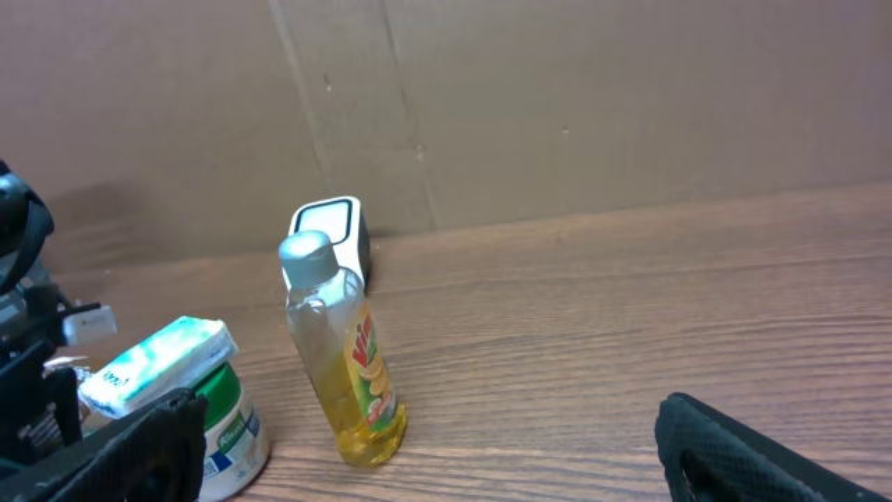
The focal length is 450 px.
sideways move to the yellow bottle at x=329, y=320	6.8 centimetres to the left.
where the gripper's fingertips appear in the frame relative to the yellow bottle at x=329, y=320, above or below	Below.
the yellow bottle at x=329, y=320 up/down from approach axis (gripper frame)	7.9 centimetres down.
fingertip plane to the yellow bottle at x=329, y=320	15.5 centimetres.
